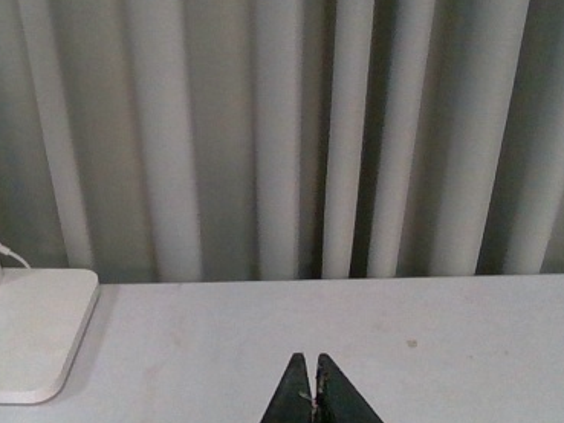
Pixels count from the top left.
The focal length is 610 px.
How do the spot at pixel <358, 136> and the spot at pixel <130, 264> compare, which is closer to the camera? Of the spot at pixel <358, 136> and the spot at pixel <130, 264>, the one in front from the camera's view is the spot at pixel <358, 136>.
How do the spot at pixel <425, 286> and the spot at pixel <425, 22> compare, which is closer to the camera? Of the spot at pixel <425, 286> and the spot at pixel <425, 22>, the one in front from the camera's view is the spot at pixel <425, 22>.
What is the distance between the camera and the spot at pixel <509, 81>? No need to be exact. Measured from the camera, the spot at pixel <509, 81> is 52 cm away.
what is distance of the spot at pixel <144, 84> to the camera
No need to be exact. The distance from the camera to the spot at pixel <144, 84> is 53 cm.
The spot at pixel <130, 264> is how far from the spot at pixel <100, 20>? No need to be exact. A string stretched from the spot at pixel <100, 20> to the spot at pixel <130, 264> would measure 26 cm.
